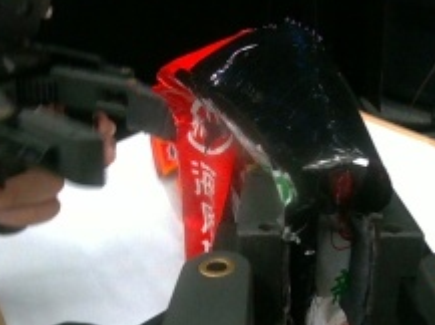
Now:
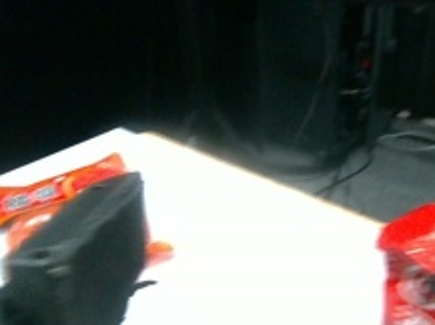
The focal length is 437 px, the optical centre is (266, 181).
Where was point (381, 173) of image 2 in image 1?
out of view
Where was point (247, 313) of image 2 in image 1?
out of view
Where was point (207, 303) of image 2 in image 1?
hidden
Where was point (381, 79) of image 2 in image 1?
out of view
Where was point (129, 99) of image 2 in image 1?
hidden
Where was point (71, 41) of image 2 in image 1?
out of view
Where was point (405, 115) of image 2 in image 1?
out of view
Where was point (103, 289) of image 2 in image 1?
on the gripper
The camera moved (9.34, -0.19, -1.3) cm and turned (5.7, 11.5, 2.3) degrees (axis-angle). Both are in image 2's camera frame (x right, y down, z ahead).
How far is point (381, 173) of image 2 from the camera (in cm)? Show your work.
Match in image 1: out of view, so can't triangulate
Estimated depth ≈ 185.3 cm
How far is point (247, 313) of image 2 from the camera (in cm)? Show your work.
Match in image 1: out of view, so can't triangulate
Estimated depth ≈ 41.2 cm
